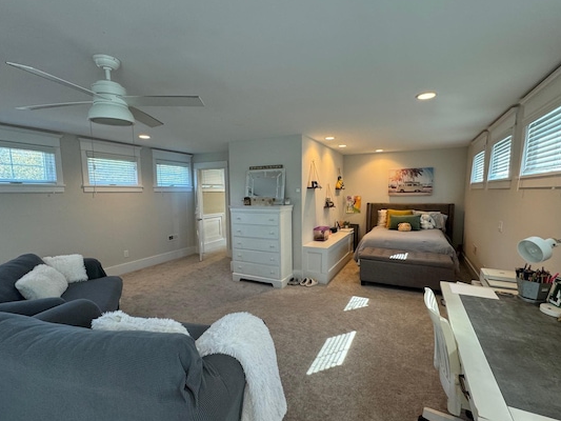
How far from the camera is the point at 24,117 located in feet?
10.3

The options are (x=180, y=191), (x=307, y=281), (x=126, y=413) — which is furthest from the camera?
(x=180, y=191)

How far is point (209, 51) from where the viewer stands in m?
1.67

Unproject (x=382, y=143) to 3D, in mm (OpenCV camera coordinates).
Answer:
(1867, -1206, 4916)

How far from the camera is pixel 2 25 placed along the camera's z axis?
141 cm

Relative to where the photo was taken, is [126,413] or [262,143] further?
[262,143]

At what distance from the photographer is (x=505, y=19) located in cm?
141

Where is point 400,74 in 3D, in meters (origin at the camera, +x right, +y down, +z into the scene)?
(0.90, -1.01, 2.03)

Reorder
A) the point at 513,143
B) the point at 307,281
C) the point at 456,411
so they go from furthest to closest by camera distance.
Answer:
the point at 307,281 → the point at 513,143 → the point at 456,411

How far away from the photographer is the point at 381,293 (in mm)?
3717

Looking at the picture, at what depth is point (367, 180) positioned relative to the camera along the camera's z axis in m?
6.23

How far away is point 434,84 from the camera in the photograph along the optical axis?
88.2 inches

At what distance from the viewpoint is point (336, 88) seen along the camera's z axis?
7.56ft

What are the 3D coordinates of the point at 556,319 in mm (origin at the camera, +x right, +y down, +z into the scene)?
(1530, 608, 1452)

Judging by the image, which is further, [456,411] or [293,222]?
[293,222]

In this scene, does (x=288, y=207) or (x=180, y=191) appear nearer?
(x=288, y=207)

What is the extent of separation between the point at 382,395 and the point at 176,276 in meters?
3.75

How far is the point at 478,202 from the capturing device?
4.20 m

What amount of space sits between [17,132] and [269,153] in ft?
11.1

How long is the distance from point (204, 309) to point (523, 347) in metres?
2.96

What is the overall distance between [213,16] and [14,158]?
153 inches

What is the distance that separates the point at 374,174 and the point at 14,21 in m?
5.93

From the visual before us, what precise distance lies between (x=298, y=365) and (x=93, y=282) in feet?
7.56
